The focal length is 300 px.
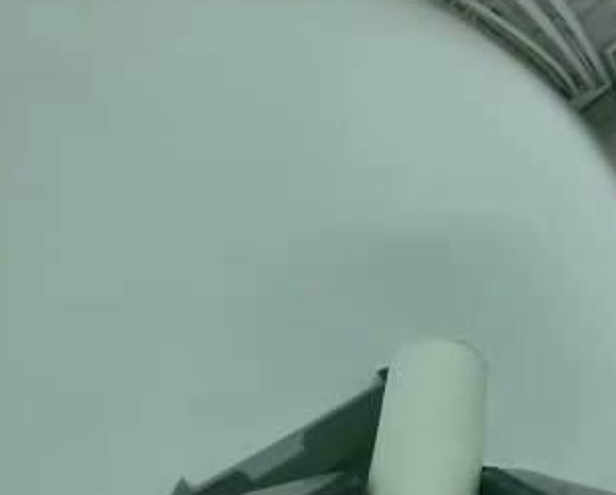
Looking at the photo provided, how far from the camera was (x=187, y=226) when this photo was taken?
10.34 inches

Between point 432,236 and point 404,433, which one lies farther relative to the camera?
point 432,236

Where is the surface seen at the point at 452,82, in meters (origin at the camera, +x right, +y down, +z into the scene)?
(0.326, -0.434, 0.698)

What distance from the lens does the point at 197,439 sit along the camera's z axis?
0.603 feet

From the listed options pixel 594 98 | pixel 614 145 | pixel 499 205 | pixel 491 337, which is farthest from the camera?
pixel 614 145

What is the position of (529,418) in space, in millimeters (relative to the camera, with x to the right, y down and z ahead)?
(261, 204, 263)

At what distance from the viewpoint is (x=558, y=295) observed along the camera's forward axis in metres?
0.420

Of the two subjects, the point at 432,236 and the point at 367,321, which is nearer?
the point at 367,321

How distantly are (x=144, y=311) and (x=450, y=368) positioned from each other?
0.683ft

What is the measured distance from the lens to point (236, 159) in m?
0.315

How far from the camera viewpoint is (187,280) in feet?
0.787

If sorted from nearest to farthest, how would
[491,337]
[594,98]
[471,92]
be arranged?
[491,337] → [471,92] → [594,98]

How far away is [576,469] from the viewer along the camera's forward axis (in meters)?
0.238

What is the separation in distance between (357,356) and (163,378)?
149 millimetres

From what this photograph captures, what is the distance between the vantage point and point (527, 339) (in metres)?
0.330

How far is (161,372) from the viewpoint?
0.659ft

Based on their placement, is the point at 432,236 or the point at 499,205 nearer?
the point at 432,236

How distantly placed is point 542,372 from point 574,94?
3.792 metres

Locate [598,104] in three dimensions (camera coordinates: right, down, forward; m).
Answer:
(3.392, -2.129, 2.724)

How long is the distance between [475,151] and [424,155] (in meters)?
0.180

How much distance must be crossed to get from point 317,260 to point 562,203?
776mm

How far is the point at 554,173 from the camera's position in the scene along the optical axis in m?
0.754

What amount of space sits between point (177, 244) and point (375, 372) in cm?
19.2
